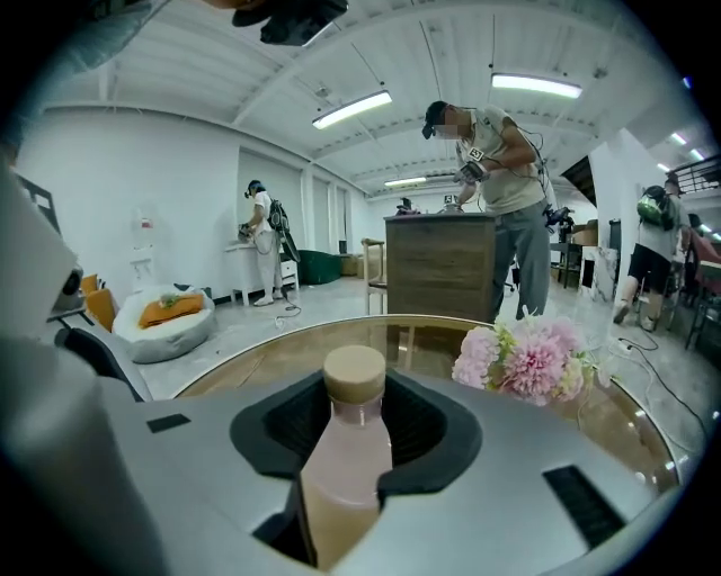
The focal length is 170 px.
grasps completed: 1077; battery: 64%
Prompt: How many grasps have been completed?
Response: 1077 grasps

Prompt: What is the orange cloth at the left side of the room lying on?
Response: The orange cloth is on a round, pale cushioned seat.

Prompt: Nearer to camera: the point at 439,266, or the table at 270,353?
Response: the table

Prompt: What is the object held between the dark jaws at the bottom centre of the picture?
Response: A bottle with a tan cap

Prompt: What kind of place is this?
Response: A large indoor room with white walls

